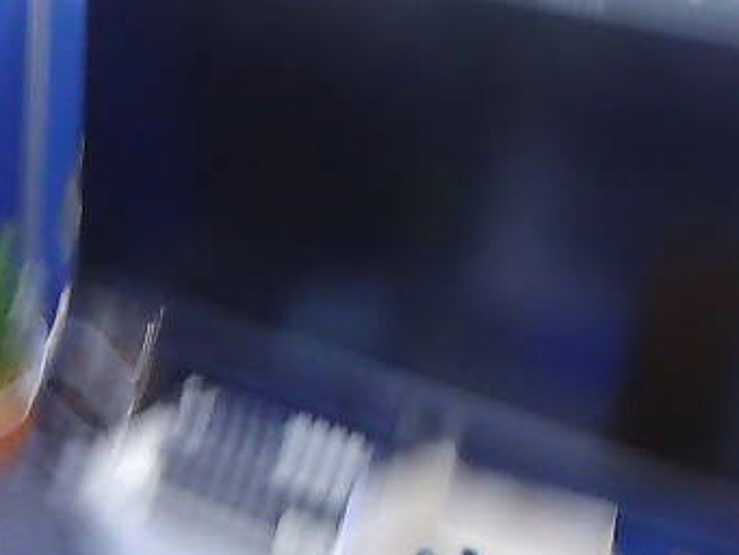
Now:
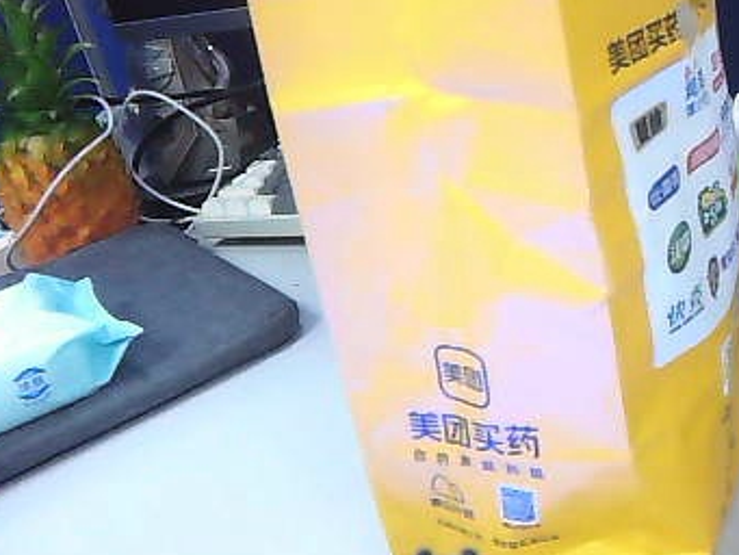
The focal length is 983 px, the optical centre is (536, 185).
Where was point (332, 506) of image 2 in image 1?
out of view
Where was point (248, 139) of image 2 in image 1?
[155, 380]
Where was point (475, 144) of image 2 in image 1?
out of view
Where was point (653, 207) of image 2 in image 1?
out of view
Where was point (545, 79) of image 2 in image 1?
out of view
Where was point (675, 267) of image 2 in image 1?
out of view
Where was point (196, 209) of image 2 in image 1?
[88, 443]
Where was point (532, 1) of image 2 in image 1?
out of view
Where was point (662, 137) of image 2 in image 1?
out of view
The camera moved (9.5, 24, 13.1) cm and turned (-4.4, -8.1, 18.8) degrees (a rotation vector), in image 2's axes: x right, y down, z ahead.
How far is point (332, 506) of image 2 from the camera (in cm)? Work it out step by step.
Same point in image 1: out of view, so can't triangulate
Estimated depth: about 44.7 cm
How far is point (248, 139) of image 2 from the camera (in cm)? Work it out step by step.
Same point in image 1: (155, 380)
Lens distortion: small
With the camera's turn undone = (155, 380) rotated by (4.4, 8.1, -18.8) degrees = (375, 382)
Disparity in y = 382 - 139 = 243 px
Pixels from centre = 382 - 185 = 197 px
Depth = (focal length * move down - pixels from centre * move ahead) / disparity = (983 * 24 - 197 * 13.1) / 243 = (23592 - 2580.7) / 243 = 21011.3 / 243 = 86.5 cm
